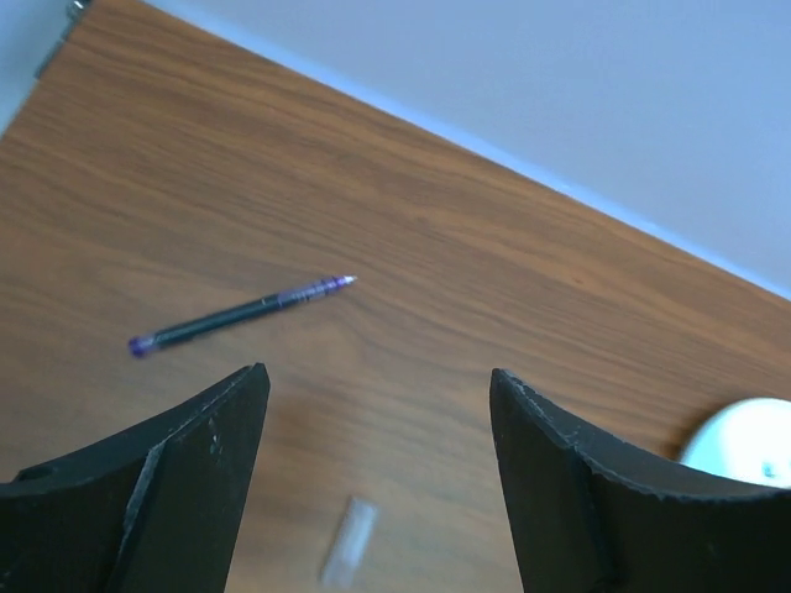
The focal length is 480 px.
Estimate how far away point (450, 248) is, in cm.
30.8
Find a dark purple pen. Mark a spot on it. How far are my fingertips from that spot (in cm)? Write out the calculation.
Where the fingertips would meet: at (376, 380), depth ≈ 14.8 cm
Dark purple pen: at (143, 345), depth ≈ 24.2 cm
Forward = object depth - fingertip depth = 24.2 - 14.8 = 9.4 cm
Right of the fingertips ≈ -12.3 cm
Down from the fingertips ≈ -0.2 cm
Straight-line distance = √(forward² + right² + down²) = √(9.4² + (-12.3)² + (-0.2)²) = 15.5 cm
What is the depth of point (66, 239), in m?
0.246
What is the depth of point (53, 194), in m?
0.250
